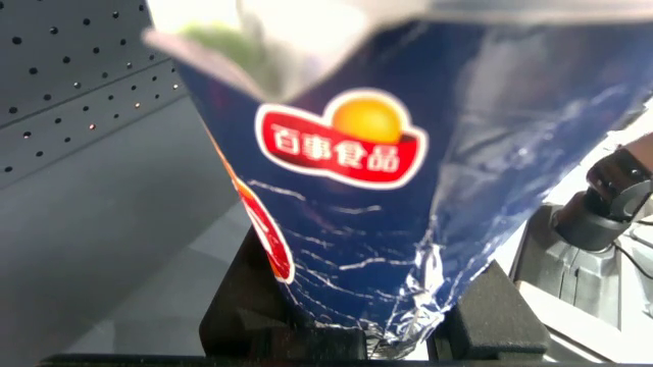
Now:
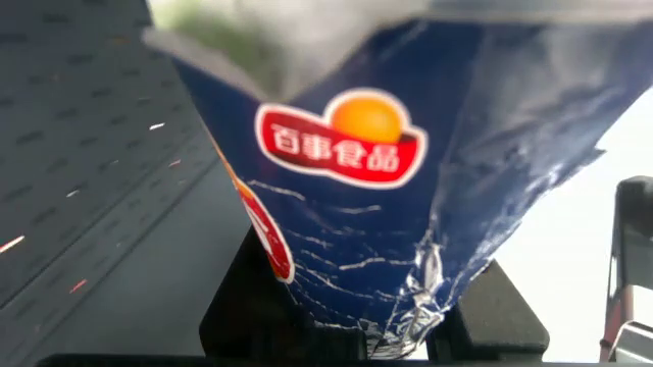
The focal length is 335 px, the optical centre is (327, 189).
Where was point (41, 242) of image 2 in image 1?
[25, 93]
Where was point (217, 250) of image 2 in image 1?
[175, 158]
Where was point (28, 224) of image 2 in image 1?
[19, 72]
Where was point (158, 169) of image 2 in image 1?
[139, 75]
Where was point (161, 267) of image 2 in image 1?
[122, 159]
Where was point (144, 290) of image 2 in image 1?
[102, 171]
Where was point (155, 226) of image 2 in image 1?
[124, 128]
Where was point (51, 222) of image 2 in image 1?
[38, 80]
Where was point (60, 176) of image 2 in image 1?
[57, 42]
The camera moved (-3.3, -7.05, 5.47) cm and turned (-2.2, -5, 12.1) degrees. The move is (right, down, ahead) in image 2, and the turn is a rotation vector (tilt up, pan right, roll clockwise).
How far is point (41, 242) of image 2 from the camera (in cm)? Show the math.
Match in image 1: (25, 93)
Lens distortion: small
Without the rotation = (25, 93) rotated by (2.2, 5, -12.1) degrees = (59, 145)
Parallax in y = 145 - 242 = -97 px
Pixels from centre = 145 - 189 = -44 px
Depth = (focal length × move down - pixels from centre × move ahead) / parallax = (335 × (-7.05) - (-44) × 5.47) / (-97) = (-2361.75 - (-240.68)) / (-97) = -2121.07 / (-97) = 21.9 cm
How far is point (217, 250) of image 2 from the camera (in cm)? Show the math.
Match in image 1: (175, 158)
Lens distortion: small
Without the rotation = (175, 158) rotated by (2.2, 5, -12.1) degrees = (204, 175)
Parallax in y = 175 - 250 = -75 px
Pixels from centre = 175 - 189 = -14 px
Depth = (focal length × move down - pixels from centre × move ahead) / parallax = (335 × (-7.05) - (-14) × 5.47) / (-75) = (-2361.75 - (-76.58)) / (-75) = -2285.17 / (-75) = 30.5 cm
